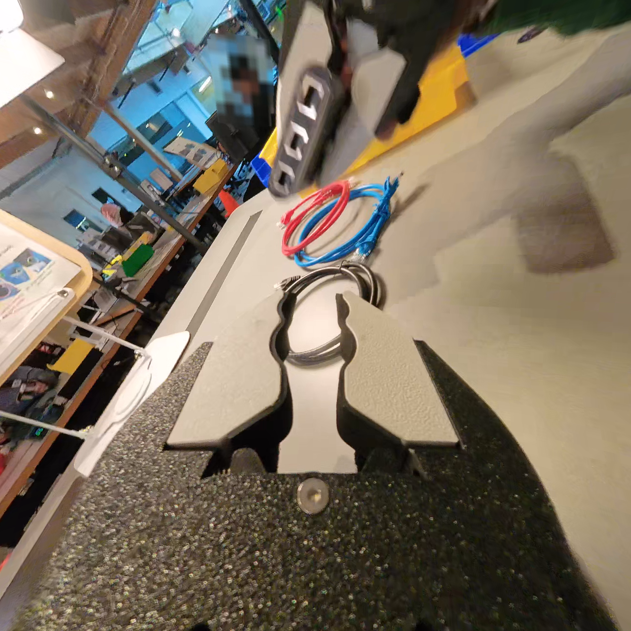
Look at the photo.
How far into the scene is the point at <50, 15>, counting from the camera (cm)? Approximately 46.5 centimetres
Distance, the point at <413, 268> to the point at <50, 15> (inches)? Approximately 30.3 inches
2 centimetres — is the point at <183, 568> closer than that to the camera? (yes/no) No
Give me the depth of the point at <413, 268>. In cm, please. Approximately 23.8 centimetres
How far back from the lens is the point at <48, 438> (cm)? Approximately 114.4 centimetres
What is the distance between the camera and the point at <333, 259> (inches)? Approximately 12.5 inches
